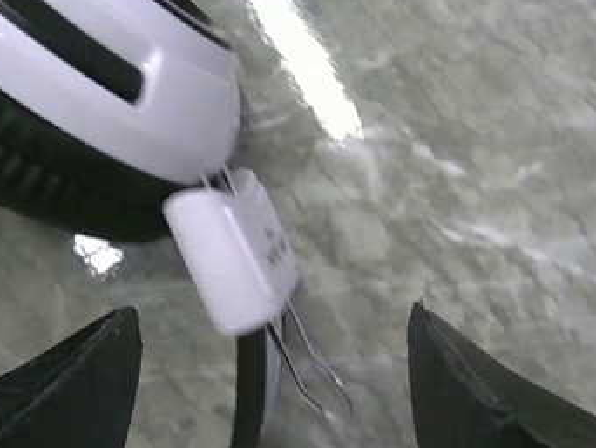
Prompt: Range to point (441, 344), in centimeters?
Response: It's about 11.7cm away.

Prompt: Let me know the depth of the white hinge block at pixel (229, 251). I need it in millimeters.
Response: Looks like 153mm.

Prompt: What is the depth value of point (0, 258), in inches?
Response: That's 8.7in.

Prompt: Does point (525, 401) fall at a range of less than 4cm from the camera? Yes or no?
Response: no

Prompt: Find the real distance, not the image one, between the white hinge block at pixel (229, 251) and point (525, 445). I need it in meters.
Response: It comes to 0.089m.

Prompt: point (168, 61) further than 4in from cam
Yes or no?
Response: yes

